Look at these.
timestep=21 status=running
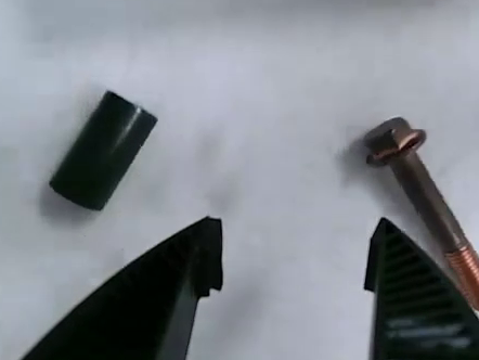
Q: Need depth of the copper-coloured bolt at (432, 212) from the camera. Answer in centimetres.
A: 16.5 cm
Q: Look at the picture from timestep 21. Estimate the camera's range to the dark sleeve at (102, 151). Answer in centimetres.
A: 14.9 cm
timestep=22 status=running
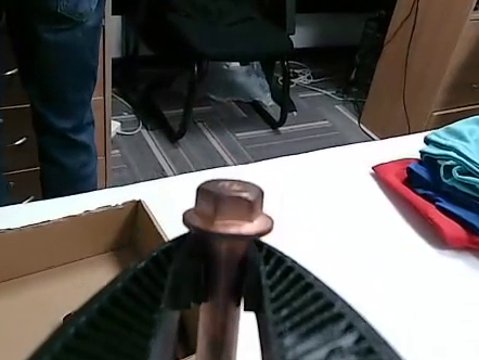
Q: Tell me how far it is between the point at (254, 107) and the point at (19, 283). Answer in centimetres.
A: 181.5 cm
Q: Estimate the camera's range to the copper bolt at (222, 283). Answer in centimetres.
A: 12.8 cm
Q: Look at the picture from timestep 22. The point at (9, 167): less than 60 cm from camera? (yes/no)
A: no
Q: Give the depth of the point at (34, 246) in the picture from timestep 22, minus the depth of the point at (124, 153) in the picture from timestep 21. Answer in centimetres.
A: 23.9 cm
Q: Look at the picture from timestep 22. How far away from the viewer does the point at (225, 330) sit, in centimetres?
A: 13.6 cm
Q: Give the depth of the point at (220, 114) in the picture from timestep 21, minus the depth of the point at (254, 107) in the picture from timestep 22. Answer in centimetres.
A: -197.8 cm
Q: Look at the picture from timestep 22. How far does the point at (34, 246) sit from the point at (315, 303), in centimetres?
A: 33.7 cm
